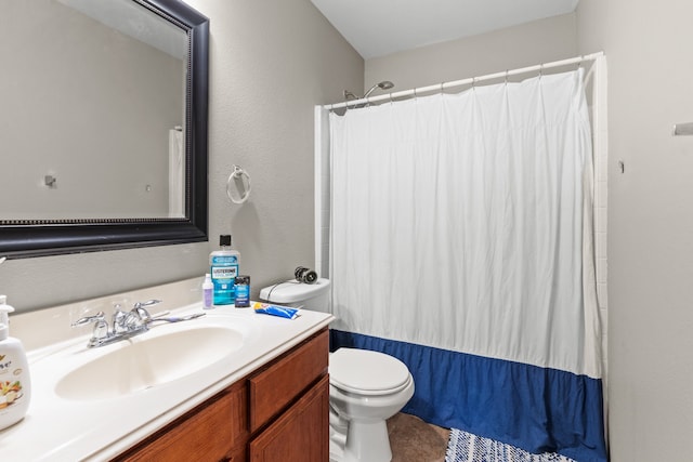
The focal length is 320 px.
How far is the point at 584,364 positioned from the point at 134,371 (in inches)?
71.9

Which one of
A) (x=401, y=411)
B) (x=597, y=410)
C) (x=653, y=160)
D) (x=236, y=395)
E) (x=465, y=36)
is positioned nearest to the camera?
(x=236, y=395)

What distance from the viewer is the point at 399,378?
141 cm

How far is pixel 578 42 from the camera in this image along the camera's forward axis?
1984 millimetres

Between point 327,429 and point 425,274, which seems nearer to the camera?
point 327,429

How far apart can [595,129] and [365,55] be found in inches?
70.1

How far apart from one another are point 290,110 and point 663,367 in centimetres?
182

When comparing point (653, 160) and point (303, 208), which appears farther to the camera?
point (303, 208)

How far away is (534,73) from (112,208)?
2538 mm

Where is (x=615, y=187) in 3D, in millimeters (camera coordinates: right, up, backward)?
(1106, 178, -1320)

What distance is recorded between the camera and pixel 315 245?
6.65 ft

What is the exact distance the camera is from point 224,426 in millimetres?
699

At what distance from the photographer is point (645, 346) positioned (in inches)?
39.9

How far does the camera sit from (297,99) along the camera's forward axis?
184 cm

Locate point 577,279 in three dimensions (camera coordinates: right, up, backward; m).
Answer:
(1.09, -0.23, -1.51)

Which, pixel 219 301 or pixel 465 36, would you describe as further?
pixel 465 36

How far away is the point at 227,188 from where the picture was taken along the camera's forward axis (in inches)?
54.1

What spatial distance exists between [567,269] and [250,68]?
1774 mm

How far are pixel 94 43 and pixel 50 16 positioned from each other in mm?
105

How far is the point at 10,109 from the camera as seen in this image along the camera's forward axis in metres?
0.79

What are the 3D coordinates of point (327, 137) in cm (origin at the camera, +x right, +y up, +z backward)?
(-12, 61, -210)

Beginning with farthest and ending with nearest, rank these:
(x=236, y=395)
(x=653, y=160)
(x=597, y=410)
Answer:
(x=597, y=410) → (x=653, y=160) → (x=236, y=395)

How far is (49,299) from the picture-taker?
0.84m
